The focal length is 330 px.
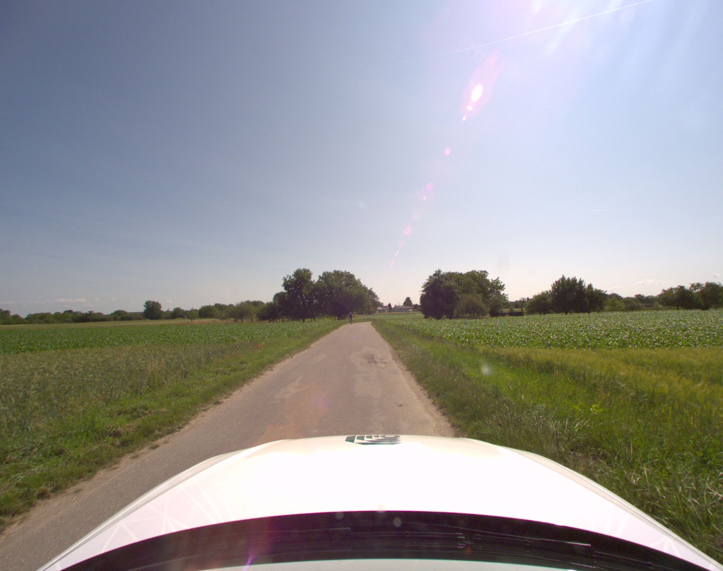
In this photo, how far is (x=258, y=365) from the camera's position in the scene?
9.26 m

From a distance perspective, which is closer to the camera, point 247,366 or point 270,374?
point 270,374

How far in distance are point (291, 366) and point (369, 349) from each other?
13.4 feet

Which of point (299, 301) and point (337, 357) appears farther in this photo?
point (299, 301)

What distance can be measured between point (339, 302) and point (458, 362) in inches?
2737

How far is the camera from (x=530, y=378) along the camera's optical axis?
20.4 feet

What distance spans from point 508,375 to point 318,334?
1597cm

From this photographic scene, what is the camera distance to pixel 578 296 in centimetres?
7489

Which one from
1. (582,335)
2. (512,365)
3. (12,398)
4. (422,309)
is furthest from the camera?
(422,309)

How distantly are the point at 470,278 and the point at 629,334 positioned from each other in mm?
51415

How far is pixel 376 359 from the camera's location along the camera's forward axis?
10.4 m

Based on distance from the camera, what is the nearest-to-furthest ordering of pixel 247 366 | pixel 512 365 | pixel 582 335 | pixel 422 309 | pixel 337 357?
pixel 512 365 < pixel 247 366 < pixel 337 357 < pixel 582 335 < pixel 422 309

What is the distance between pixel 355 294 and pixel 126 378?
228 ft

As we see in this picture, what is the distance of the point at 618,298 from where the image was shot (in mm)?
77296

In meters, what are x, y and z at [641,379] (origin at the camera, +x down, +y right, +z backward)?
(1.53, 4.60, -5.31)

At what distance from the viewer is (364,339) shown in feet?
59.2

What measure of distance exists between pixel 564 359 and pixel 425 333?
13800mm

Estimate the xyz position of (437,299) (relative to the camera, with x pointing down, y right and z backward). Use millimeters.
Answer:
(2832, 14681, -63999)

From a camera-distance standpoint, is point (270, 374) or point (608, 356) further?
point (608, 356)

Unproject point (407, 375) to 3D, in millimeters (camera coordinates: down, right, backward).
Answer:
(2069, 1066, -7622)

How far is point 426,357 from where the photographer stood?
332 inches

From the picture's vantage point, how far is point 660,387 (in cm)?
550

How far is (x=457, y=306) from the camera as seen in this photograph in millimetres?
69533
